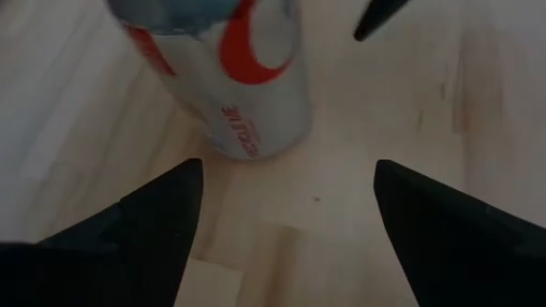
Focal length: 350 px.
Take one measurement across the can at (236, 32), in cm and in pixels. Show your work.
Physical size ≈ 6.0 cm
Edges: (135, 45), (301, 24)
Size in the image = √((301 - 135)² + (45 - 24)²) = 167 px
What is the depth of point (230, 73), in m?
0.122
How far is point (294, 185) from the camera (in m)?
0.183
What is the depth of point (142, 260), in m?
0.064
